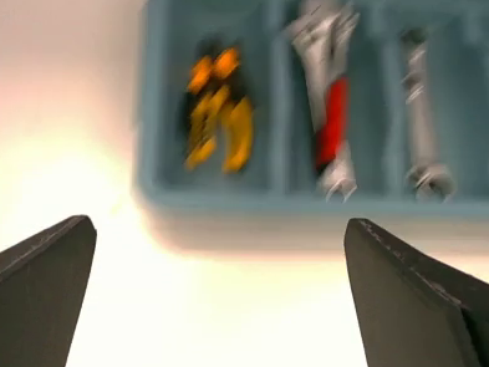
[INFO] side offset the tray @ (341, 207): 9.8 cm to the right
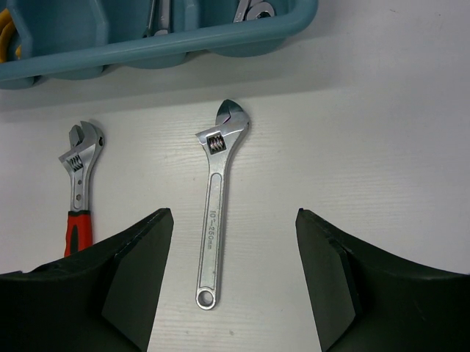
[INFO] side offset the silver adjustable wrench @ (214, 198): 2.2 cm to the left
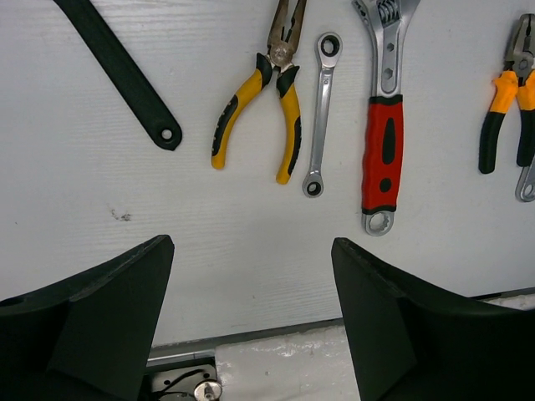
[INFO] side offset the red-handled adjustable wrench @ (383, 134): 10.8 cm to the right
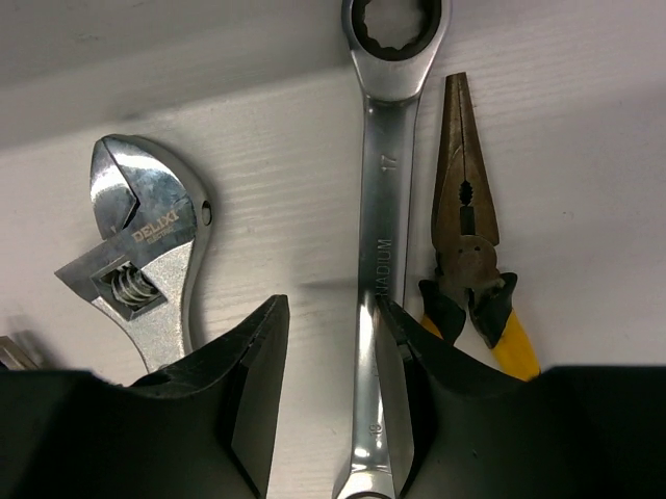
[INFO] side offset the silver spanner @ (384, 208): 1.9 cm to the right
